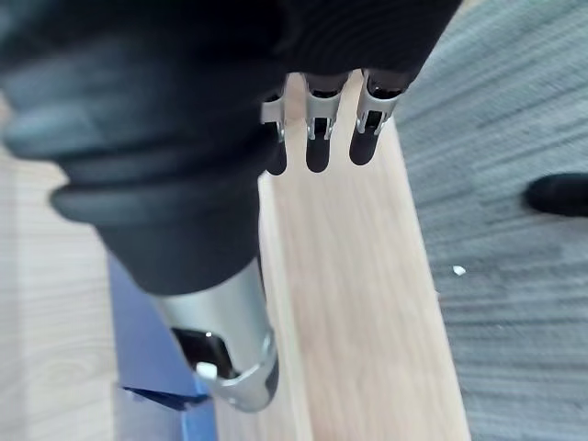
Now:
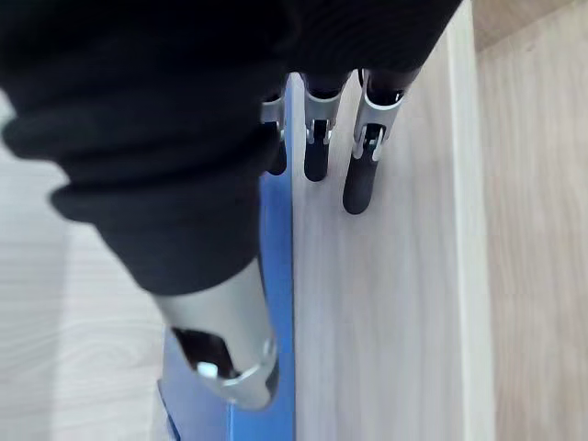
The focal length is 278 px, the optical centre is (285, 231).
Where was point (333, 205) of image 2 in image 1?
hidden
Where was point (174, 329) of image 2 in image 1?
on the gripper
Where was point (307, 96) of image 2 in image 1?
on the gripper
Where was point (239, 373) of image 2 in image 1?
on the gripper
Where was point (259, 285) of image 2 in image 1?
on the gripper
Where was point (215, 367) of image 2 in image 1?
on the gripper
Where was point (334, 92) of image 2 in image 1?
on the gripper
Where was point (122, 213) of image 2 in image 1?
on the gripper
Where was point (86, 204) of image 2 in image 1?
on the gripper
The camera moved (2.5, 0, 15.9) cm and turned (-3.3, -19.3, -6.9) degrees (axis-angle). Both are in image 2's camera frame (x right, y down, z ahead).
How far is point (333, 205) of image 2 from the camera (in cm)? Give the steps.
Same point in image 1: hidden, so can't triangulate
Depth ≈ 15.1 cm
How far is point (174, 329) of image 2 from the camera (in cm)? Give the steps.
Same point in image 1: it moves with the camera, so can't triangulate
Depth ≈ 6.2 cm
